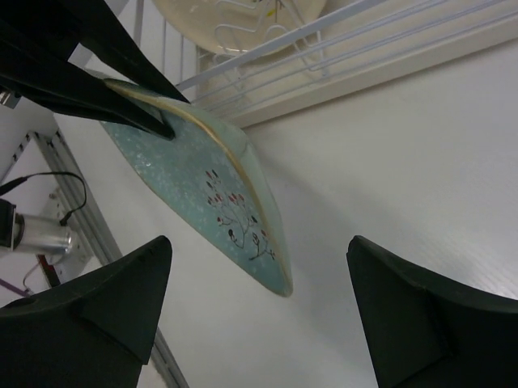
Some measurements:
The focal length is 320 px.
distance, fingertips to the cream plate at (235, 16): 31.2 cm.
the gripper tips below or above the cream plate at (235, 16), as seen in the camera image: Below.
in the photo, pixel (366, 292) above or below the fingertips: Below.
